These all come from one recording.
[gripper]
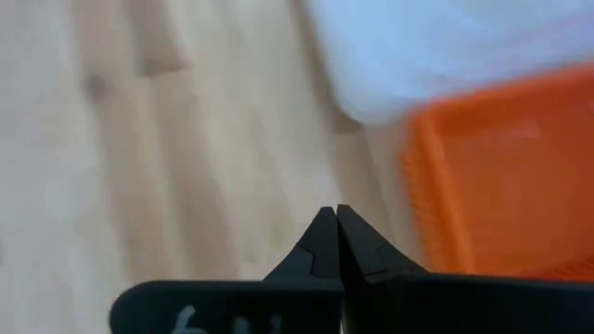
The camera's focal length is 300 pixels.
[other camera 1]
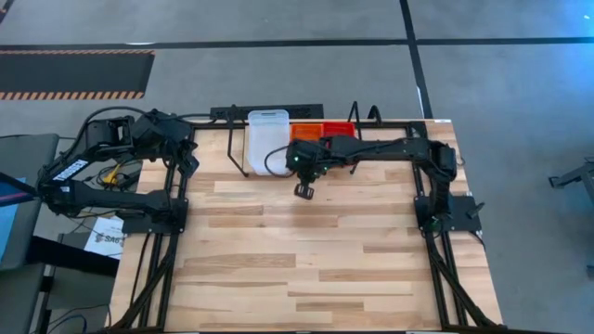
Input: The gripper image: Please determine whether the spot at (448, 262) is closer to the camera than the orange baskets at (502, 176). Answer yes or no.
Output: yes
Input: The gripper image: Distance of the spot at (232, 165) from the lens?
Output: 238 mm
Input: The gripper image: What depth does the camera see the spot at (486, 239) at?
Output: 229 mm
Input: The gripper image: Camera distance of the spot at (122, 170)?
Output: 234 mm
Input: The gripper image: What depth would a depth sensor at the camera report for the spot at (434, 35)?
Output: 204 mm
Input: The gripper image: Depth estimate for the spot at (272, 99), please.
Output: 243 mm
